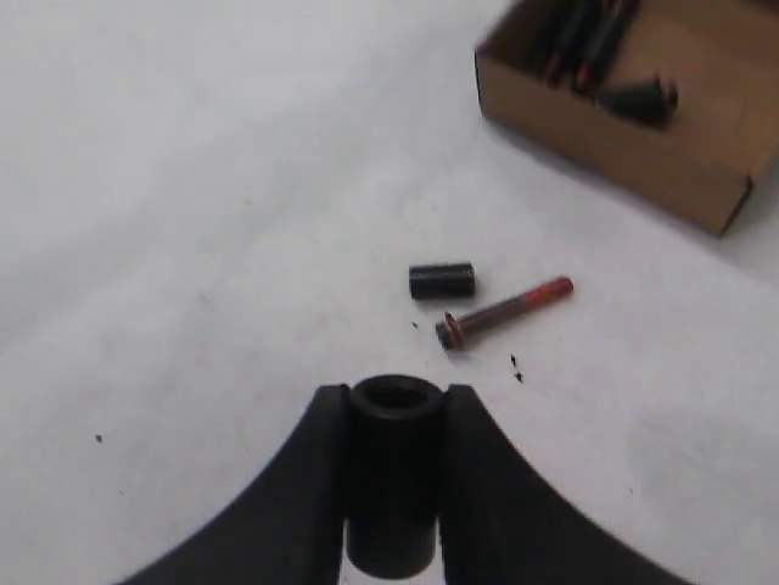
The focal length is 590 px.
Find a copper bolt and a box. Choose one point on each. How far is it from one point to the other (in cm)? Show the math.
Copper bolt: pixel (453, 329), depth ≈ 30.2 cm
Box: pixel (699, 167), depth ≈ 27.3 cm
Gap across the image ≈ 13.3 cm
Depth gap = 30.2 - 27.3 = 2.9 cm
Straight-line distance = √(gap across the image² + depth gap²) = √(13.3² + 2.9²) = 13.6 cm
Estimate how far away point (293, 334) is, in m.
0.330
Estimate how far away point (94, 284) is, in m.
0.365
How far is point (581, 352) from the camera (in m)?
0.301
